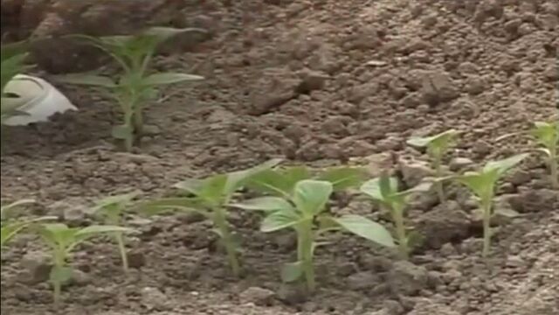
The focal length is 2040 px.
Give me the range from the camera to the leaf @ (169, 206). Use cm. -> 171 centimeters.
Can you tell how far the plant stem @ (307, 254) is from the camera? Use cm. -> 173 centimeters.
Compute the depth of the green seedling @ (310, 224) in camera coordinates. Use cm. -> 172 centimeters.
Work out how far the plant stem @ (307, 254) is from the leaf @ (169, 206). Use cm. -> 12 centimeters.
How far does the camera sit from the green leaf @ (265, 204)? Use cm. -> 173 centimeters.
